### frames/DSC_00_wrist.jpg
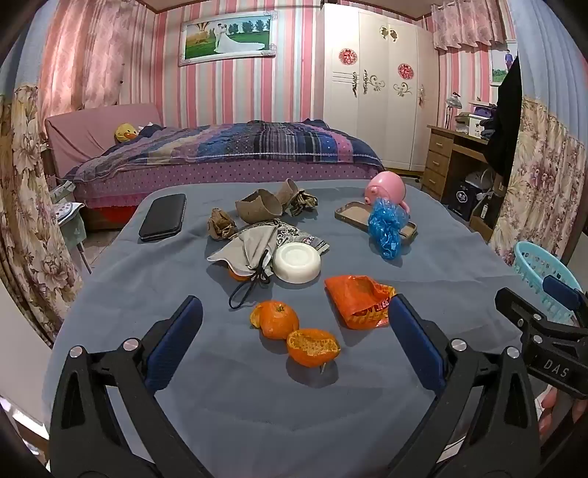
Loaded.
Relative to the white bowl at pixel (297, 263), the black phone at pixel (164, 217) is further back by 0.101 m.
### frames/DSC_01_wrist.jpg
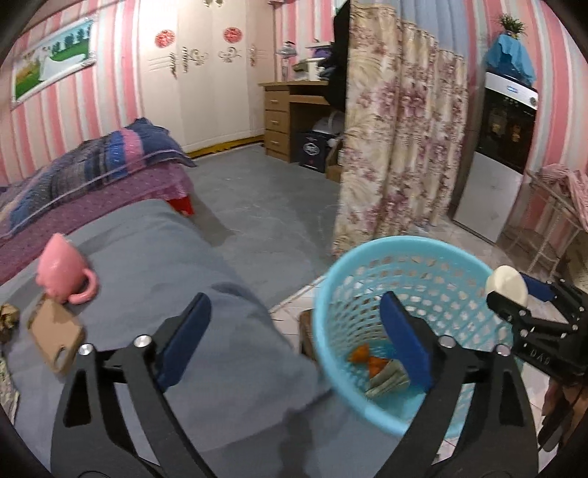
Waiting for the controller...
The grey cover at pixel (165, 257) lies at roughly 0.249 m from the camera.
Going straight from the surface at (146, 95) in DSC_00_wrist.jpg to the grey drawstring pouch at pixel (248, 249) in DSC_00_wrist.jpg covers 3.365 m.
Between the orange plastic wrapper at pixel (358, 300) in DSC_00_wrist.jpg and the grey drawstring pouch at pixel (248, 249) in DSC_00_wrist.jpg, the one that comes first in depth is the orange plastic wrapper.
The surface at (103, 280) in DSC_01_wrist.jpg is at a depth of 0.212 m.
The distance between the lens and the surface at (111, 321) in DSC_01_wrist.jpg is 0.169 m.
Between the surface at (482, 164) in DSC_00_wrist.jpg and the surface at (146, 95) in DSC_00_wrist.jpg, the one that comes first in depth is the surface at (482, 164) in DSC_00_wrist.jpg.
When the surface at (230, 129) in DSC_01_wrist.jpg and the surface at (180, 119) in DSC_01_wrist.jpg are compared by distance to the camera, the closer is the surface at (180, 119) in DSC_01_wrist.jpg.
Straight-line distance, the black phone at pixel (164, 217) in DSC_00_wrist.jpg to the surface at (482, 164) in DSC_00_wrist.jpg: 2.343 m.
